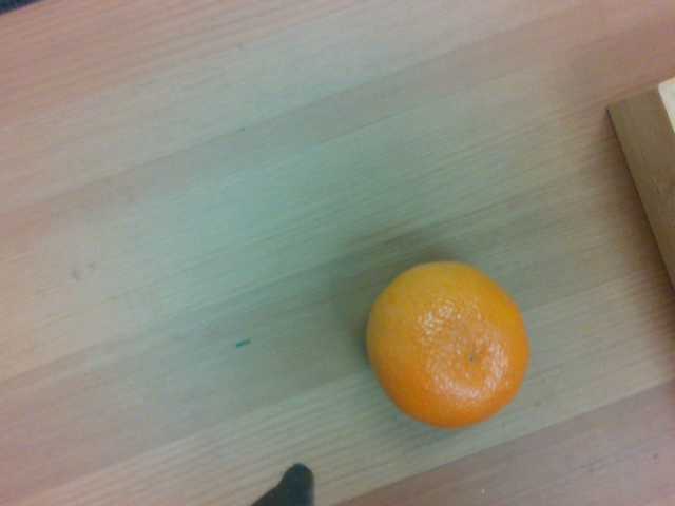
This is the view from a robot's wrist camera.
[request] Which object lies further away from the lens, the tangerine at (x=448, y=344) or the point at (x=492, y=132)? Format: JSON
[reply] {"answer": "point at (x=492, y=132)"}
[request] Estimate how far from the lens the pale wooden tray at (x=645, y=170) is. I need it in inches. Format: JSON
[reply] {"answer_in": 8.7}
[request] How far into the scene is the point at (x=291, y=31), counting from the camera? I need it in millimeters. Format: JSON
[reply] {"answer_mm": 228}
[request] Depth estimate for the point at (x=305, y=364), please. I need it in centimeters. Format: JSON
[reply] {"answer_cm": 23.1}
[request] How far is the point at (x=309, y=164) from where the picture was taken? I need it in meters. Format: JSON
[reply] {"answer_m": 0.230}
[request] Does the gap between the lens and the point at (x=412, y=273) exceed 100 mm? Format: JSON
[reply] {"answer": true}
